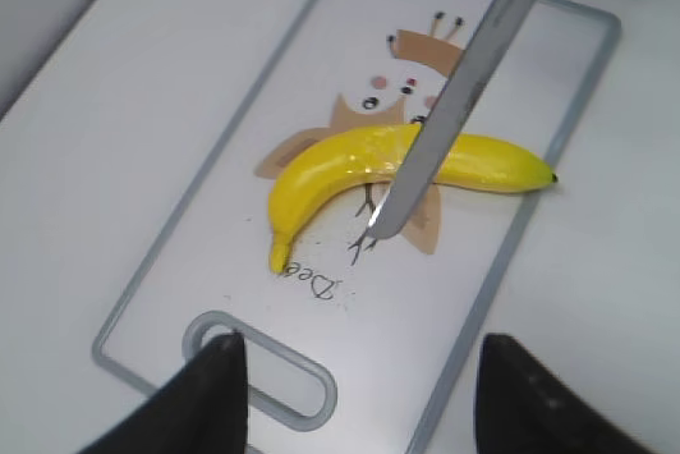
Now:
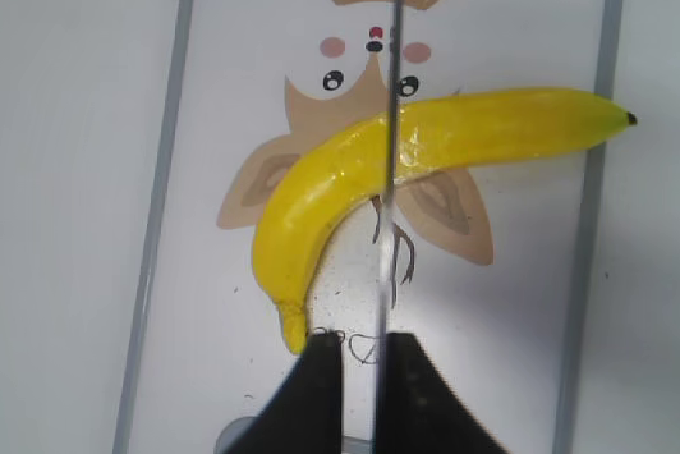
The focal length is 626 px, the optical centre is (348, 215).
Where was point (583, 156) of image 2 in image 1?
[519, 200]
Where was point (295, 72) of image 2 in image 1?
[347, 90]
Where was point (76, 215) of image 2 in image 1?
[160, 137]
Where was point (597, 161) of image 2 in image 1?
[529, 210]
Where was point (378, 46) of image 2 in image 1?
[409, 91]
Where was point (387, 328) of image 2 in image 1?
[343, 277]
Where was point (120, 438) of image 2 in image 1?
[124, 296]
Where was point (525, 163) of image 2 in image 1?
[480, 196]
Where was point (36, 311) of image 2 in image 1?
[103, 192]
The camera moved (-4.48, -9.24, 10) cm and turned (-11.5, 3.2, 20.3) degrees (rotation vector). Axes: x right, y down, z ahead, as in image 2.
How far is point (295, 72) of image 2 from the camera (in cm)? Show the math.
Same point in image 1: (347, 90)
Lens distortion: small
Without the rotation = (347, 90) rotated by (11.5, -3.2, -20.3) degrees = (242, -31)
Shift in y = -31 - 72 = -103 px
Pixels from centre = -31 - 215 = -246 px
Depth = (focal length * move down - pixels from centre * move ahead) / shift = (626 * (-9.24) - (-246) * 10) / (-103) = (-5784.24 - (-2460)) / (-103) = -3324.24 / (-103) = 32.3 cm
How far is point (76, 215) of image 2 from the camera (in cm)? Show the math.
Same point in image 1: (160, 137)
Lens distortion: small
Without the rotation = (160, 137) rotated by (11.5, -3.2, -20.3) degrees = (75, 86)
Shift in y = 86 - 215 = -129 px
Pixels from centre = 86 - 215 = -129 px
Depth = (focal length * move down - pixels from centre * move ahead) / shift = (626 * (-9.24) - (-129) * 10) / (-129) = (-5784.24 - (-1290)) / (-129) = -4494.24 / (-129) = 34.8 cm
